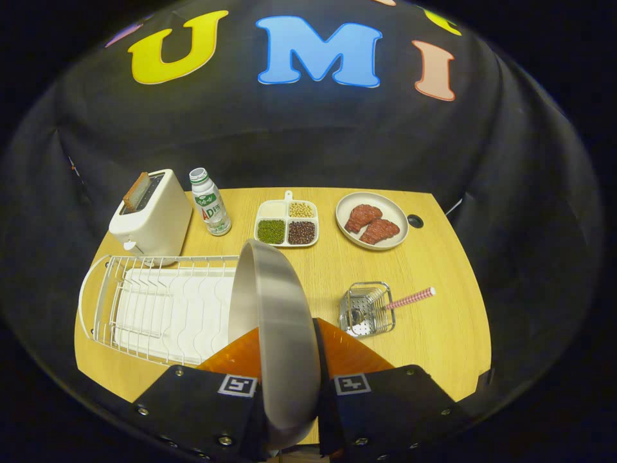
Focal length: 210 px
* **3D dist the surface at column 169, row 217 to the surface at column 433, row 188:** 97.2 cm.
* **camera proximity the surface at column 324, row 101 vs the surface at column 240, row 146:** The surface at column 324, row 101.
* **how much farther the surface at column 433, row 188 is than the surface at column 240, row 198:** 20.0 cm.
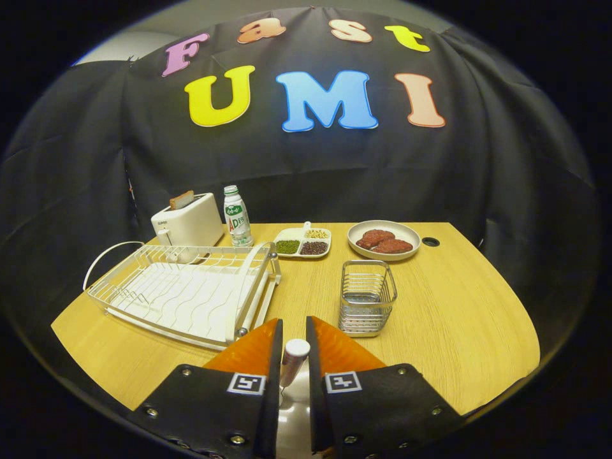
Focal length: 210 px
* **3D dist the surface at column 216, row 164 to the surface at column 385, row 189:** 65.8 cm.
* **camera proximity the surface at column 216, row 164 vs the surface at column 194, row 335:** The surface at column 194, row 335.
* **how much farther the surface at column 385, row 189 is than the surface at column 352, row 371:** 66.5 cm.
